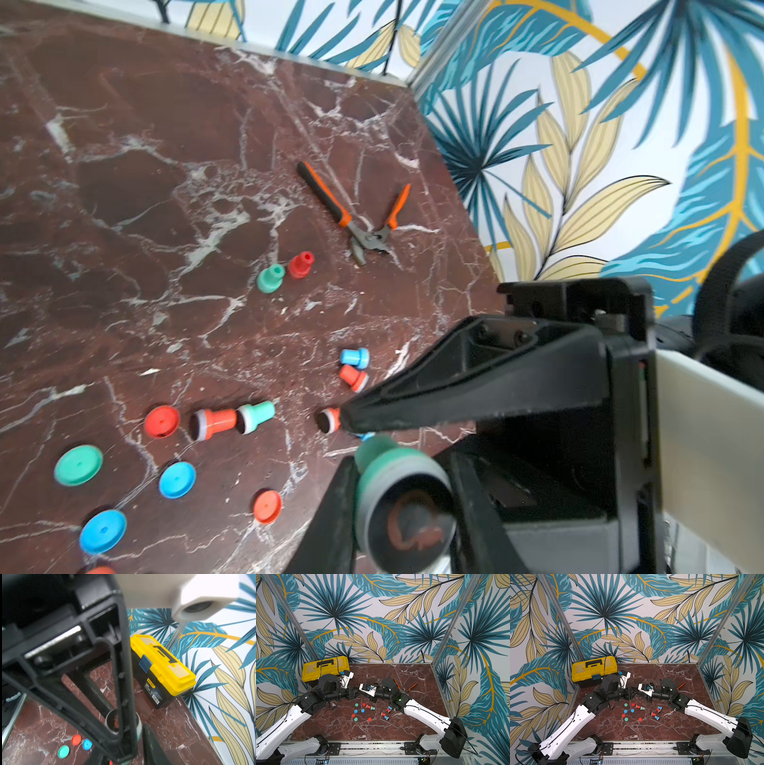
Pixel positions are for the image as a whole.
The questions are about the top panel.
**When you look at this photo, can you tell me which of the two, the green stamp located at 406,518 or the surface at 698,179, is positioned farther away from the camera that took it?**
The surface at 698,179

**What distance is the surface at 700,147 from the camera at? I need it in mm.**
Approx. 476mm

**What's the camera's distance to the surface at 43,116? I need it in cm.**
Approx. 34.8cm

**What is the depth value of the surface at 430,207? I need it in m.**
Approx. 0.673m

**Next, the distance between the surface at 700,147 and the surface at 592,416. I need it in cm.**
Approx. 62.4cm

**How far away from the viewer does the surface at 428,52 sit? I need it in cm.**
Approx. 75.9cm

